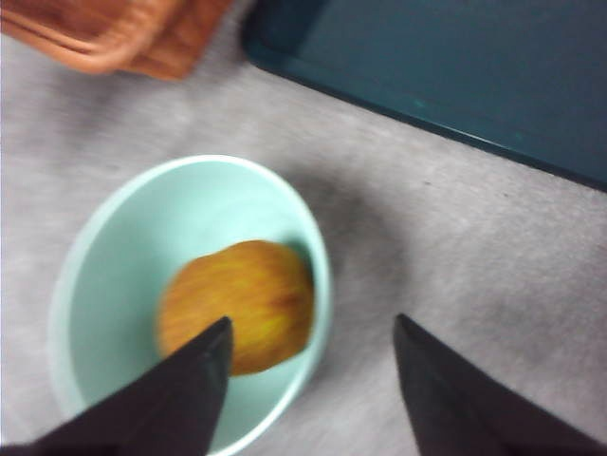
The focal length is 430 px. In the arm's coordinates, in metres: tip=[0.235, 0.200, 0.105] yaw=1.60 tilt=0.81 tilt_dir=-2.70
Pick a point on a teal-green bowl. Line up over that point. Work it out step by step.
Teal-green bowl: pixel (193, 206)
Spot straight below the gripper: (379, 350)
Gap right in the image ≈ -0.077 m
Gap up in the image ≈ 0.063 m
Image right, in the arm's axes = (cos(yaw), sin(yaw)) = (cos(1.60), sin(1.60)) = (-0.029, 1.000)
Image up, in the arm's axes = (-sin(yaw), cos(yaw)) = (-1.000, -0.029)
Move = gap right × image right + gap up × image up = -0.077 × (-0.029, 1.000) + 0.063 × (-1.000, -0.029) = (-0.061, -0.079) m
Target = tip + move = (0.235, 0.200) + (-0.061, -0.079) = (0.174, 0.121) m
Distance to move = √((-0.061)² + (-0.079)²) = 0.100 m
Lined up already (within 0.02 m)? 0.100 ≥ 0.02, so no
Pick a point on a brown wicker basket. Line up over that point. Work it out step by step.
Brown wicker basket: pixel (161, 52)
Spot straight below the gripper: (379, 350)
Gap right in the image ≈ -0.106 m
Gap up in the image ≈ 0.160 m
Image right, in the arm's axes = (cos(yaw), sin(yaw)) = (cos(1.60), sin(1.60)) = (-0.029, 1.000)
Image up, in the arm's axes = (-sin(yaw), cos(yaw)) = (-1.000, -0.029)
Move = gap right × image right + gap up × image up = -0.106 × (-0.029, 1.000) + 0.160 × (-1.000, -0.029) = (-0.157, -0.111) m
Target = tip + move = (0.235, 0.200) + (-0.157, -0.111) = (0.078, 0.089) m
Distance to move = √((-0.157)² + (-0.111)²) = 0.192 m
Lined up already (within 0.02 m)? 0.192 ≥ 0.02, so no
